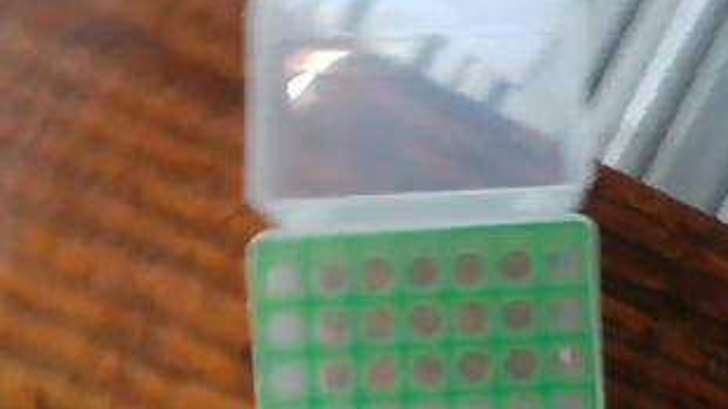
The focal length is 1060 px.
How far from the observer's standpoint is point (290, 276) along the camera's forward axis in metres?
0.385

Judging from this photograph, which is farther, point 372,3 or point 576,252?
point 372,3

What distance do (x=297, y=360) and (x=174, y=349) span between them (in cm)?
15.9

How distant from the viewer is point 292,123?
0.525 m

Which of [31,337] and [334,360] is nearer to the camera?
[334,360]

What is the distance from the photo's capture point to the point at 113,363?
529 mm

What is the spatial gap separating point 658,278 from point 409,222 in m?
0.167

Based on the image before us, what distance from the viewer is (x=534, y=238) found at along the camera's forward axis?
0.377 m

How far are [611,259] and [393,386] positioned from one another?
0.171m

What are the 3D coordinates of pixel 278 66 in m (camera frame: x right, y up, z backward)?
(-0.040, 0.066, -0.526)

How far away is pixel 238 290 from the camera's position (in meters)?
0.524

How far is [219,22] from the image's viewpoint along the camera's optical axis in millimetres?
531

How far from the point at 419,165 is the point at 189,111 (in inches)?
4.47

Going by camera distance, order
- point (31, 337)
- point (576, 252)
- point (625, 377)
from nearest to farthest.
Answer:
point (576, 252), point (625, 377), point (31, 337)

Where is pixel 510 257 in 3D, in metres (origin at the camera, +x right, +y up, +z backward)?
(0.052, -0.019, -0.377)

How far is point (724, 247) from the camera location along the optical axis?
497 mm

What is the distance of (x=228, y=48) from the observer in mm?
530

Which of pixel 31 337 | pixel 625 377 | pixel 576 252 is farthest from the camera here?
pixel 31 337

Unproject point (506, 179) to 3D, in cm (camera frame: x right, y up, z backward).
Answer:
(6.9, 1.2, -51.2)

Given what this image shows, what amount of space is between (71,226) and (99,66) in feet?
0.255

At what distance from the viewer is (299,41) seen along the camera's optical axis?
1.724 feet

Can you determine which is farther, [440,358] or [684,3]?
[684,3]

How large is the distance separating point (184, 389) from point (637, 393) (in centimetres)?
22.0
